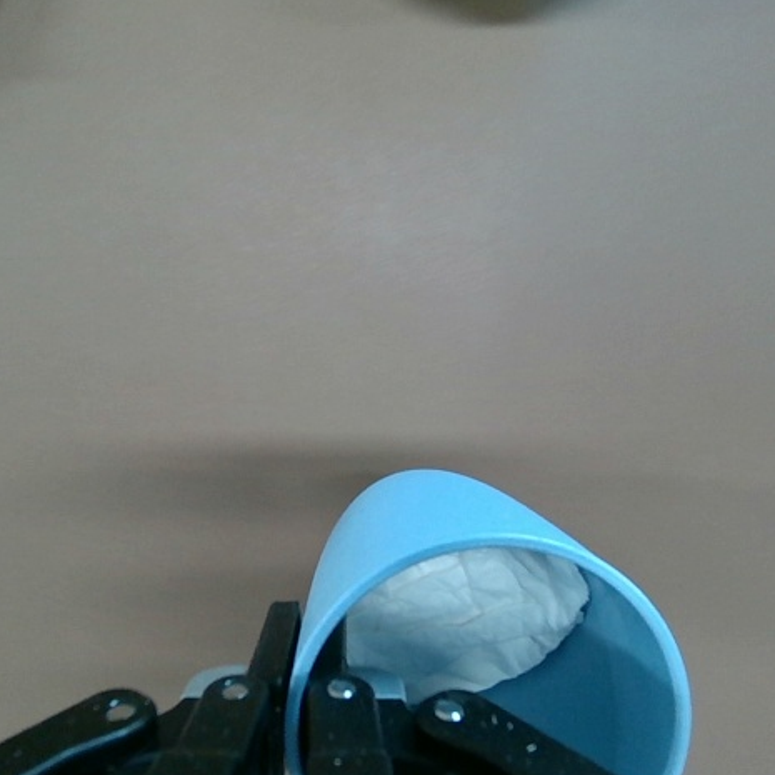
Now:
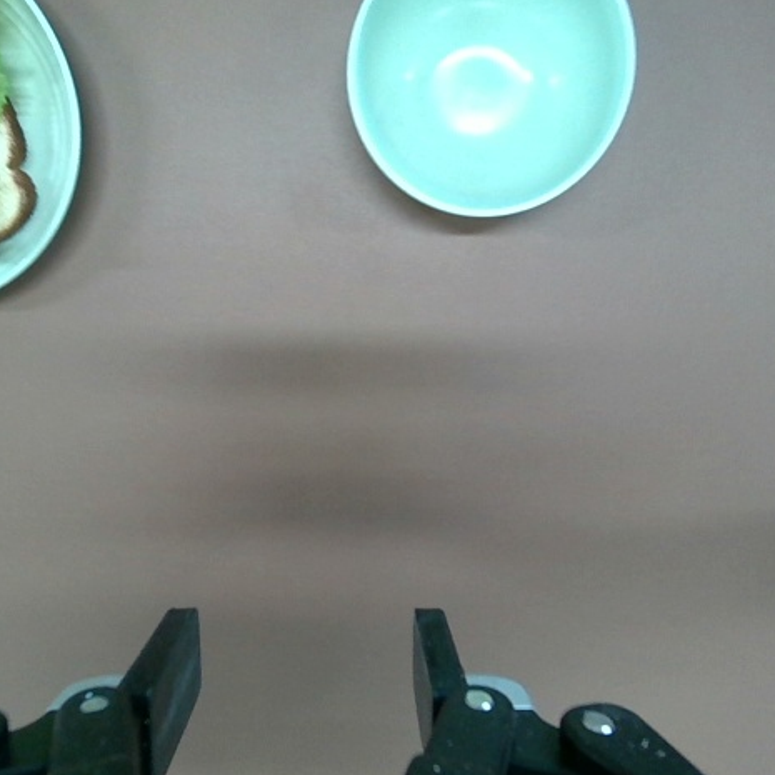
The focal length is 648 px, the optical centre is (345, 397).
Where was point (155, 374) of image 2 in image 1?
[77, 229]
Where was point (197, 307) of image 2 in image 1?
[138, 133]
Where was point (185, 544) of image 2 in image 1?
[115, 480]
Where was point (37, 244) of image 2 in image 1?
out of view
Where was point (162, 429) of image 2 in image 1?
[85, 309]
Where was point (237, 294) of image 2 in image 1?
[193, 113]
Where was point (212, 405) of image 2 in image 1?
[156, 274]
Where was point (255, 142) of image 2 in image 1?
out of view
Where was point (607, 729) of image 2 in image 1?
on the gripper
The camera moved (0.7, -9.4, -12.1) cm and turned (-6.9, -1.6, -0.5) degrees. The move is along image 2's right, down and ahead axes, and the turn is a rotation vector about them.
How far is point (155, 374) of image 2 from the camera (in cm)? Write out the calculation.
In image 1: (77, 229)
Lens distortion: small
Corrected for the turn = (77, 229) rotated by (6.9, 1.6, 0.5) degrees = (90, 143)
Shift in y = 143 - 374 = -231 px
Pixels from centre = 143 - 397 = -254 px
Depth = (focal length * move down - pixels from centre * move ahead) / shift = (648 * (-9.4) - (-254) * (-12.1)) / (-231) = (-6091.2 - 3073.4) / (-231) = -9164.6 / (-231) = 39.7 cm
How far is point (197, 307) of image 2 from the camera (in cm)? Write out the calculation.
In image 1: (138, 133)
Lens distortion: small
Corrected for the turn = (138, 133) rotated by (6.9, 1.6, 0.5) degrees = (149, 38)
Shift in y = 38 - 307 = -269 px
Pixels from centre = 38 - 397 = -359 px
Depth = (focal length * move down - pixels from centre * move ahead) / shift = (648 * (-9.4) - (-359) * (-12.1)) / (-269) = (-6091.2 - 4343.9) / (-269) = -10435.1 / (-269) = 38.8 cm
